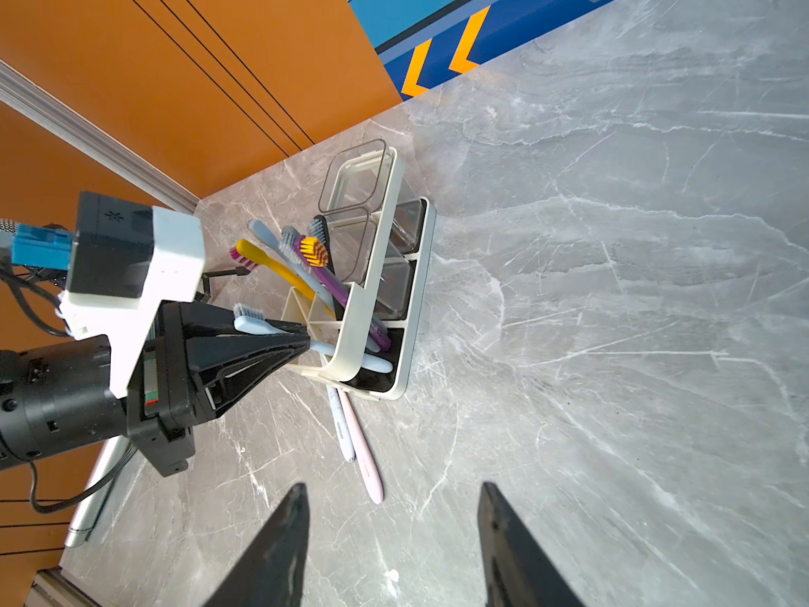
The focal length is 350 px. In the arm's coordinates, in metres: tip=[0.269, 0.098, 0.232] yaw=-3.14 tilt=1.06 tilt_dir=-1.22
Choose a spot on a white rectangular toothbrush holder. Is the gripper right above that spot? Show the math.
White rectangular toothbrush holder: at (364, 323)
Going straight down, the gripper lands at: (547, 506)
Gap right in the picture ≈ -0.105 m
Gap up in the picture ≈ 0.124 m
Picture right, in the arm's axes = (cos(yaw), sin(yaw)) = (cos(-3.14), sin(-3.14)) = (-1.000, -0.002)
Picture up, in the arm's axes = (-sin(yaw), cos(yaw)) = (0.002, -1.000)
Move = gap right × picture right + gap up × picture up = -0.105 × (-1.000, -0.002) + 0.124 × (0.002, -1.000) = (0.105, -0.124) m
Target = tip + move = (0.269, 0.098) + (0.105, -0.124) = (0.374, -0.026) m
Distance to move = √(0.105² + (-0.124)²) = 0.162 m
Lined up (within 0.02 m)? 0.162 ≥ 0.02, so no
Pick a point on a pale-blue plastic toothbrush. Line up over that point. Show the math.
Pale-blue plastic toothbrush: at (251, 323)
Going straight down, the gripper lands at: (547, 506)
Gap right in the picture ≈ -0.128 m
Gap up in the picture ≈ 0.093 m
Picture right, in the arm's axes = (cos(yaw), sin(yaw)) = (cos(-3.14), sin(-3.14)) = (-1.000, -0.002)
Picture up, in the arm's axes = (-sin(yaw), cos(yaw)) = (0.002, -1.000)
Move = gap right × picture right + gap up × picture up = -0.128 × (-1.000, -0.002) + 0.093 × (0.002, -1.000) = (0.128, -0.093) m
Target = tip + move = (0.269, 0.098) + (0.128, -0.093) = (0.397, 0.005) m
Distance to move = √(0.128² + (-0.093)²) = 0.158 m
Lined up before the move (within 0.02 m)? 0.158 ≥ 0.02, so no
